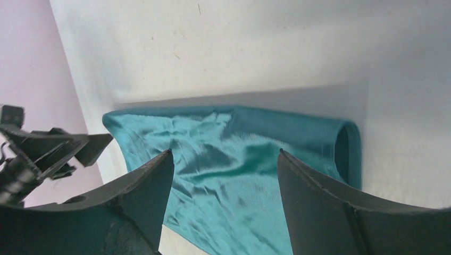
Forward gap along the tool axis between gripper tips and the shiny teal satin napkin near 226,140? Approx. 6.3 centimeters
